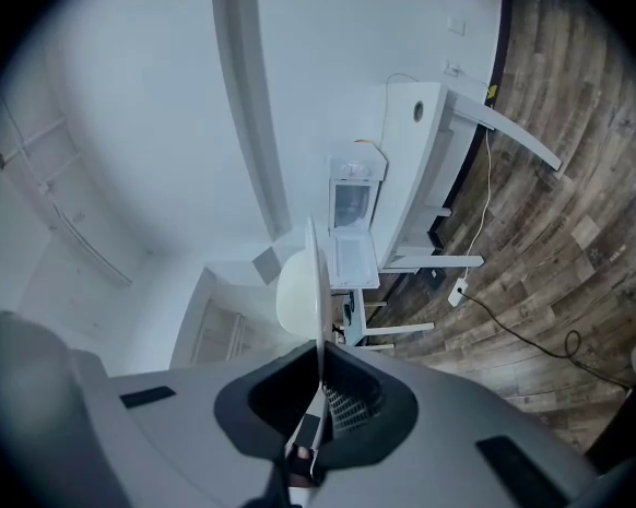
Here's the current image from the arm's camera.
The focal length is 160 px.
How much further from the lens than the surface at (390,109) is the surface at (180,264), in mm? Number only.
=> 817
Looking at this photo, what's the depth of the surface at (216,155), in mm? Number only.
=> 776
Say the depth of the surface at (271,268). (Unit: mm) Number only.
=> 1464
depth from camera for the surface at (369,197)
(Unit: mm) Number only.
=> 791
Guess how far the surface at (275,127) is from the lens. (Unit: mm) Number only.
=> 796
